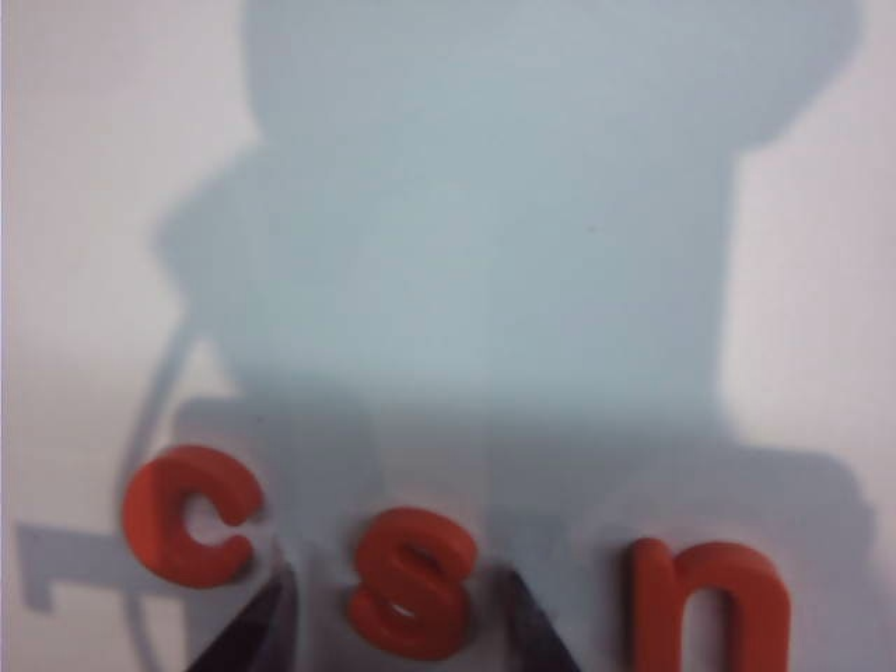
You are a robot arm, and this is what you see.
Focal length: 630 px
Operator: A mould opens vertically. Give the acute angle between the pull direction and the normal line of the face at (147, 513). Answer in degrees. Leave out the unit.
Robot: 10
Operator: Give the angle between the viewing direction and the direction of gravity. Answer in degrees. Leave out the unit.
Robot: 16
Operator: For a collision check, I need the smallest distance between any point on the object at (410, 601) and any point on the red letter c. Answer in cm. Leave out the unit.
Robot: 2
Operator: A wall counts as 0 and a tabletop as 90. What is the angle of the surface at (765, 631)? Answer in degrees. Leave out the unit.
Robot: 89
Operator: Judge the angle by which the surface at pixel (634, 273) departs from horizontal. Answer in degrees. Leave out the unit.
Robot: 0
